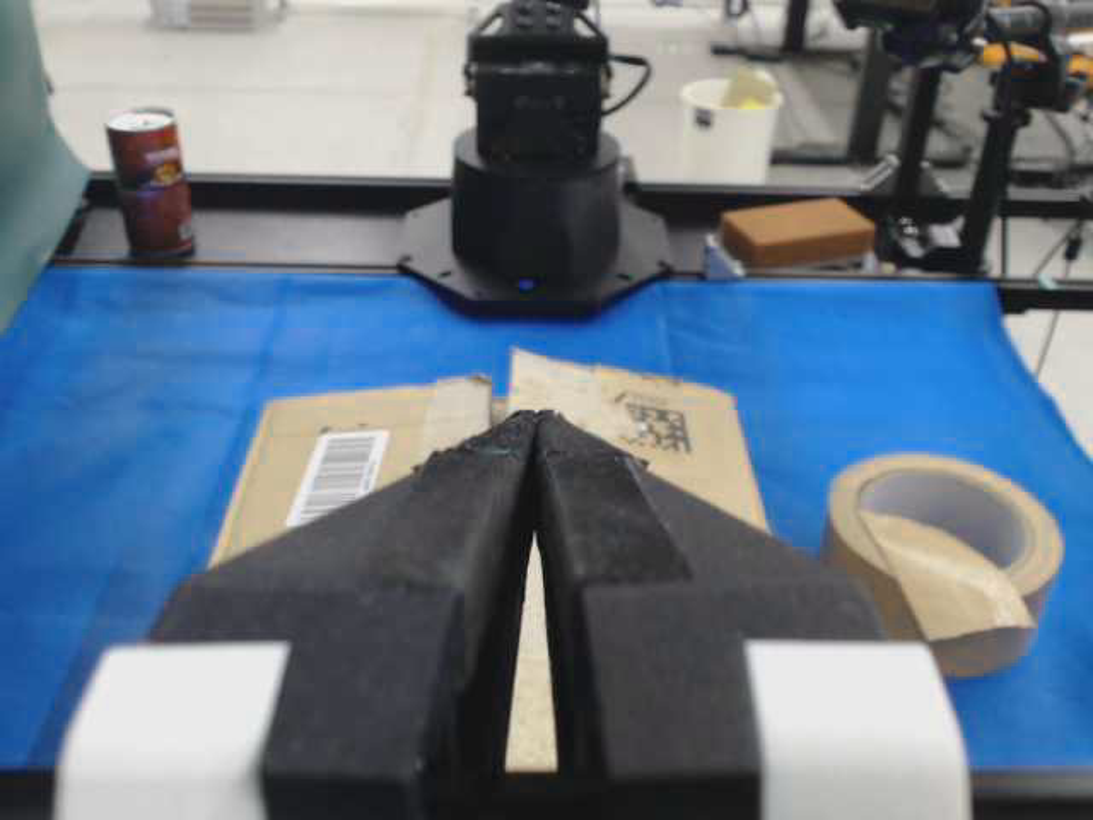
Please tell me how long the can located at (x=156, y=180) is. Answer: 114 millimeters.
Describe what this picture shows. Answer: A black gripper with white parts reaches over a table covered in blue cloth, with a flattened piece of cardboard, a roll of brown tape, a dark red can, a brown block and a black robot base around it.
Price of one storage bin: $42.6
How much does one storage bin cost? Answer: One storage bin costs $42.6.
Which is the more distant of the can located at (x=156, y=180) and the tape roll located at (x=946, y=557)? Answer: The can.
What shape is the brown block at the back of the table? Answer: It is a rectangular block.
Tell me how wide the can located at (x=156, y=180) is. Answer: 52 millimeters.
